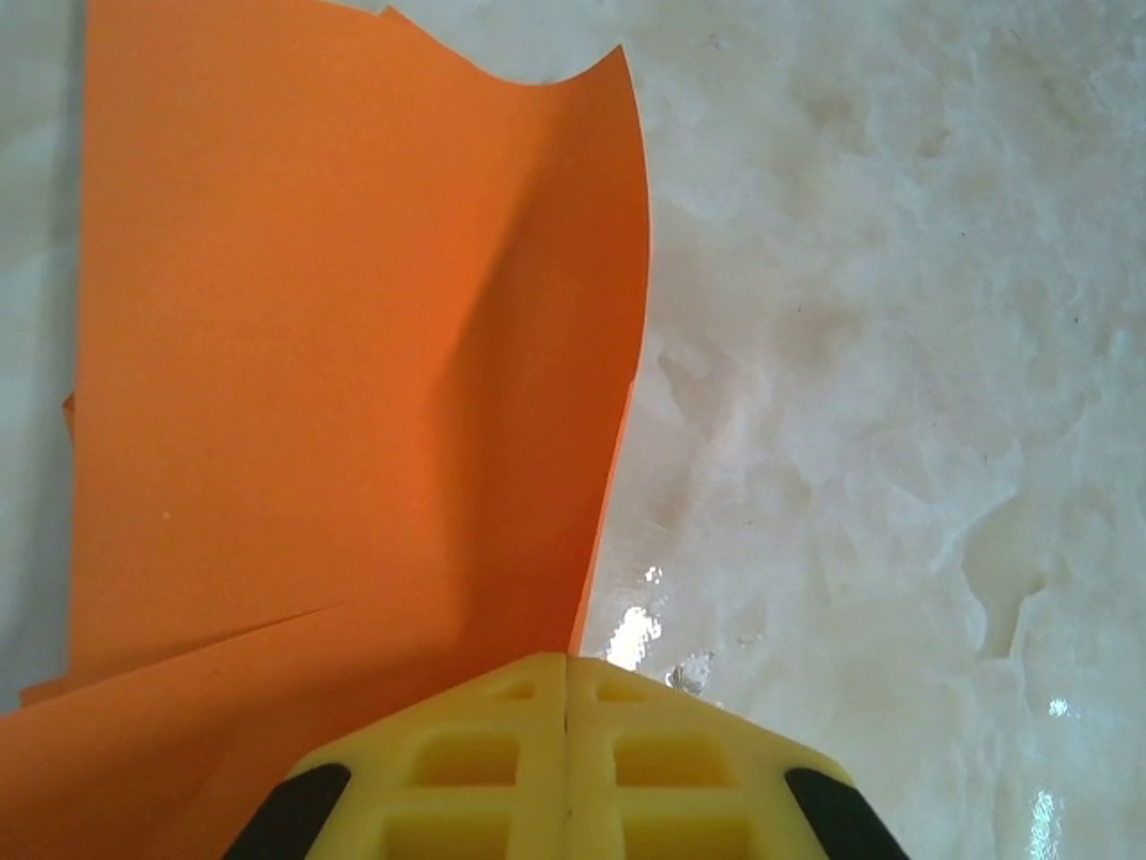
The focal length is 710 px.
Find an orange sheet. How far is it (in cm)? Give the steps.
Location: (364, 255)
Edge pixels: (70, 417), (607, 483)
Apparent size = √((607 − 70)² + (483 − 417)²) = 541 px
Real size ≈ 8.1 cm
Depth = focal length × real size ÷ apparent size = 710 × 8.1 ÷ 541 = 10.6 cm
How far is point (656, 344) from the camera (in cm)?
14.3
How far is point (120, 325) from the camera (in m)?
0.097
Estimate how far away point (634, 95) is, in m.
0.153
